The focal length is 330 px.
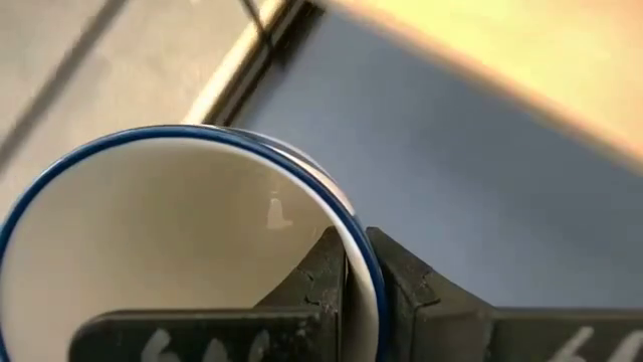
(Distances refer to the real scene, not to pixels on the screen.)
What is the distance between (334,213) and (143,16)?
1.544 meters

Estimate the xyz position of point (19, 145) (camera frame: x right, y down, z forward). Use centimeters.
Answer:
(-122.6, -15.7, 129.5)

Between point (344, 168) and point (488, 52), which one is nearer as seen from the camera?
point (488, 52)

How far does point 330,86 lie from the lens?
0.306 metres

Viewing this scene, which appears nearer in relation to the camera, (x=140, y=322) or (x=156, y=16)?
(x=140, y=322)

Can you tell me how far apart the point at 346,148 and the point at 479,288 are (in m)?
0.166

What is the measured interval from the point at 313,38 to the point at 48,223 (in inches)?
10.78

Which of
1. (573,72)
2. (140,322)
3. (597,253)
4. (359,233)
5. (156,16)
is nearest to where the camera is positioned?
(140,322)

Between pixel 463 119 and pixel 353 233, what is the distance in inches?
9.78

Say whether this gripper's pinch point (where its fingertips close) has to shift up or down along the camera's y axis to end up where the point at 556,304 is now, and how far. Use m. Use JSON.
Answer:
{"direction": "down", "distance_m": 0.079}

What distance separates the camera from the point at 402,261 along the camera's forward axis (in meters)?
0.078

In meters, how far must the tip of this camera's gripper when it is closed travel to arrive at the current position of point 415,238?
0.189

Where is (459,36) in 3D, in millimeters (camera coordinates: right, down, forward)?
(63, -68, 150)

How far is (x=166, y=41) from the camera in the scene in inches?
49.12

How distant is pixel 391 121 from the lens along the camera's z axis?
11.67 inches

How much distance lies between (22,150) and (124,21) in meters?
0.657

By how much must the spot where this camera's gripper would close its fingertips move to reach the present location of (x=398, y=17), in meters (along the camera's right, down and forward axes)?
(0.025, -0.098, 0.044)

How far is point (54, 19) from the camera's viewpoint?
1.329m

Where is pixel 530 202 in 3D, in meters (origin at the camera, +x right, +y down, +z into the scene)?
(0.176, 0.016, 0.275)

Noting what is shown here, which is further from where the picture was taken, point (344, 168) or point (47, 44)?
point (47, 44)

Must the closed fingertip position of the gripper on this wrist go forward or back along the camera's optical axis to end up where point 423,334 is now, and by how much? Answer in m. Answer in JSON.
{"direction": "back", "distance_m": 0.057}

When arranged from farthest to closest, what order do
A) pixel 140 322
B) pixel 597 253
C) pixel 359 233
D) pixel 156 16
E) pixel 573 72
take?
1. pixel 156 16
2. pixel 597 253
3. pixel 573 72
4. pixel 359 233
5. pixel 140 322

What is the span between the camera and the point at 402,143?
0.962ft

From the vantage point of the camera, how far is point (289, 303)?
0.060 m

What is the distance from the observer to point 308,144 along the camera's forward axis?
0.994 feet

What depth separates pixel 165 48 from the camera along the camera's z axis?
4.093ft

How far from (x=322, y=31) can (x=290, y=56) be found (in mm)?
39
